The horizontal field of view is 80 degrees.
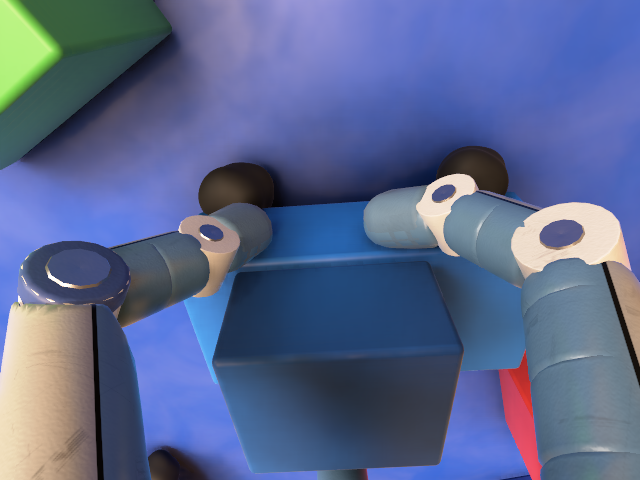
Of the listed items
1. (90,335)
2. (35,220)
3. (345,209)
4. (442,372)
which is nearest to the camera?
(90,335)

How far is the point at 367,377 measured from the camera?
92 millimetres

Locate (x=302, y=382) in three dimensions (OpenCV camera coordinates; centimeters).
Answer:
(-0.4, 3.5, 9.3)

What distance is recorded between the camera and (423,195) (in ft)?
0.34

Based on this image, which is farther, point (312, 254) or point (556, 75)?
point (556, 75)

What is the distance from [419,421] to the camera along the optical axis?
0.10 m

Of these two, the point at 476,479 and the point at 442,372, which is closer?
the point at 442,372

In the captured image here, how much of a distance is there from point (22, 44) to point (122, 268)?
0.152 feet

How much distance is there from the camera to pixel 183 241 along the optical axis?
92 mm

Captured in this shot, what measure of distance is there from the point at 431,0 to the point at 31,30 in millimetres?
116

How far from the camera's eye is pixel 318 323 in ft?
0.32

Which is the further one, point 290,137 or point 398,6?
point 290,137

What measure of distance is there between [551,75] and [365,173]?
0.253 feet

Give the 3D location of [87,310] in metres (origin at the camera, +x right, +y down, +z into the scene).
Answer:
(-0.040, 0.012, 0.065)

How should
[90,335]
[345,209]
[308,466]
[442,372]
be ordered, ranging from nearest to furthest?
[90,335] → [442,372] → [308,466] → [345,209]

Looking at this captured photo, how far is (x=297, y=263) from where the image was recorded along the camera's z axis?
0.384 feet

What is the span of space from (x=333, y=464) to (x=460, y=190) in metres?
0.09

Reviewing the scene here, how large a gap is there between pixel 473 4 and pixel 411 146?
51mm

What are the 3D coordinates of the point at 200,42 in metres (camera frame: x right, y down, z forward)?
(-0.042, -0.070, 0.135)

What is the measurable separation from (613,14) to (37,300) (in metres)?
0.18

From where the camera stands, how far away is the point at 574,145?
0.16m

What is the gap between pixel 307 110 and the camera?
148 millimetres

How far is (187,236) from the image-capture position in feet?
0.31
